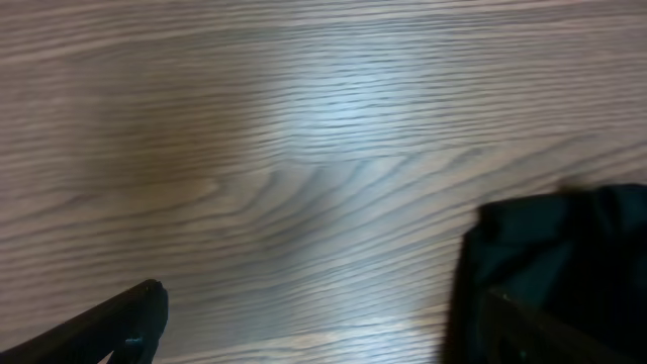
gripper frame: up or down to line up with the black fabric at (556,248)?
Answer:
down
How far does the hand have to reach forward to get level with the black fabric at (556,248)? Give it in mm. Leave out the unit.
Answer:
128
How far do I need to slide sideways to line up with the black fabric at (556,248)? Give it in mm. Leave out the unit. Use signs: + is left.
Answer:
-175
